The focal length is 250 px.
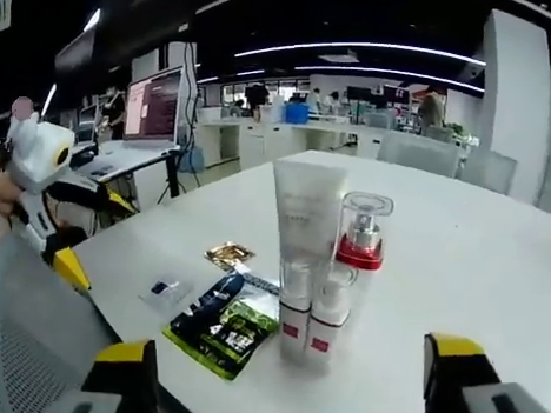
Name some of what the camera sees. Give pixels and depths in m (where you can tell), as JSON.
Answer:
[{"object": "small clear sachet", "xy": [166, 292]}, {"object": "tall white tube", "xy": [307, 211], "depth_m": 0.193}, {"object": "mesh chair", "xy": [25, 385]}, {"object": "red collar", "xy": [359, 258], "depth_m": 0.173}, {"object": "green-and-black sachet", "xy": [223, 326], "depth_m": 0.257}, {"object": "gold sachet", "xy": [227, 257], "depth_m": 0.396}]

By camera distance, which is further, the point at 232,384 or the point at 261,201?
the point at 261,201

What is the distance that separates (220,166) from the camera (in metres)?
3.88

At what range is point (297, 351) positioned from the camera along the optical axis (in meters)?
0.20

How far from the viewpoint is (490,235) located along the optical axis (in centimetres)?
43.8

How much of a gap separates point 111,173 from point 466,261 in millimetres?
770

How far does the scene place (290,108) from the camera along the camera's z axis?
2.91 m

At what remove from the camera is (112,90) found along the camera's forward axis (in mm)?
2831

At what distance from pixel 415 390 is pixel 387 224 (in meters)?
0.38

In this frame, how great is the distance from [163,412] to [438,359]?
0.809ft

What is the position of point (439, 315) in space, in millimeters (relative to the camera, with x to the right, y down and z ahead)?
(217, 141, 252)

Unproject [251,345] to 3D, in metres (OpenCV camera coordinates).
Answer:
(-0.028, 0.147, 0.234)

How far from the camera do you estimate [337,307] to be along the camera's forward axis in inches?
6.49

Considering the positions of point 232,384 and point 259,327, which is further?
point 259,327

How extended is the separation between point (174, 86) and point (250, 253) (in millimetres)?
520

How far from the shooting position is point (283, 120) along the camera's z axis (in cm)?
299.4

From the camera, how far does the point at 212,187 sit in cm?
72.3

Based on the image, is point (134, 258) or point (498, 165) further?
point (498, 165)
